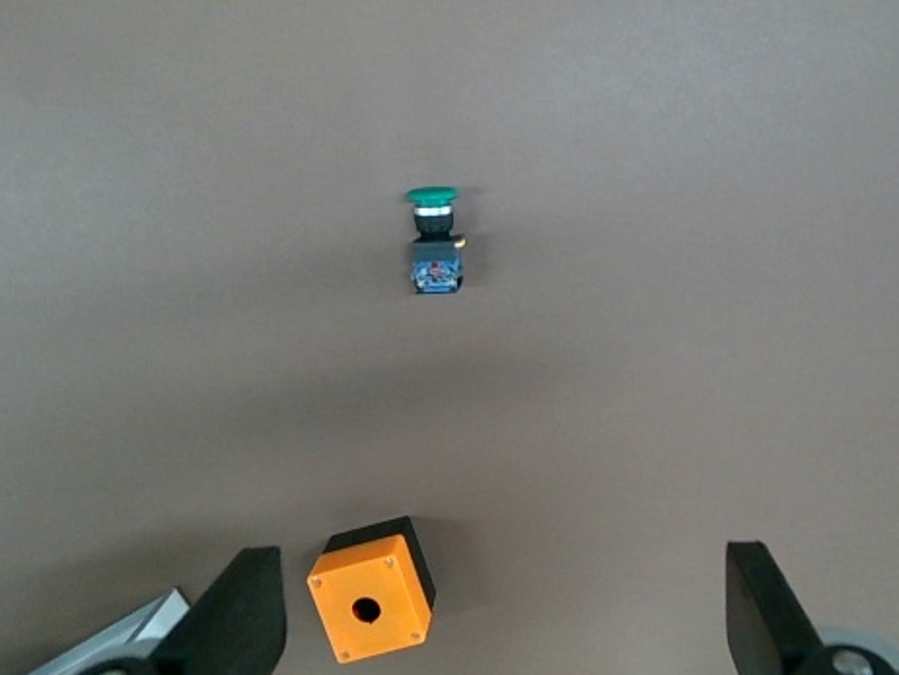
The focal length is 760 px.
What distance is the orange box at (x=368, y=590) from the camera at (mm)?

576 mm

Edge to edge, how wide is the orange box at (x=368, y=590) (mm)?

87 mm

